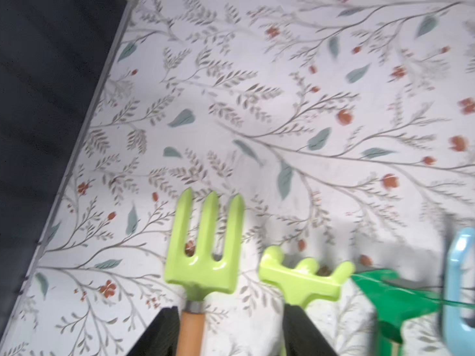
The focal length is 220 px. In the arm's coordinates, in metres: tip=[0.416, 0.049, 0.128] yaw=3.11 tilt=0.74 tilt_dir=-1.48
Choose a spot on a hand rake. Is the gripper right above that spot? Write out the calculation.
Hand rake: pixel (204, 275)
Where the gripper would land: (242, 284)
Offset right in the picture ≈ -0.035 m
Offset up in the picture ≈ 0.008 m
Picture right, in the arm's axes = (cos(yaw), sin(yaw)) = (cos(3.11), sin(3.11)) = (-1.000, 0.032)
Picture up, in the arm's axes = (-sin(yaw), cos(yaw)) = (-0.032, -1.000)
Move = offset right × picture right + offset up × picture up = -0.035 × (-1.000, 0.032) + 0.008 × (-0.032, -1.000) = (0.035, -0.009) m
Target = tip + move = (0.416, 0.049) + (0.035, -0.009) = (0.451, 0.040) m
Length of the move = √(0.035² + (-0.009)²) = 0.036 m
Lined up (within 0.02 m)? 0.036 ≥ 0.02, so no
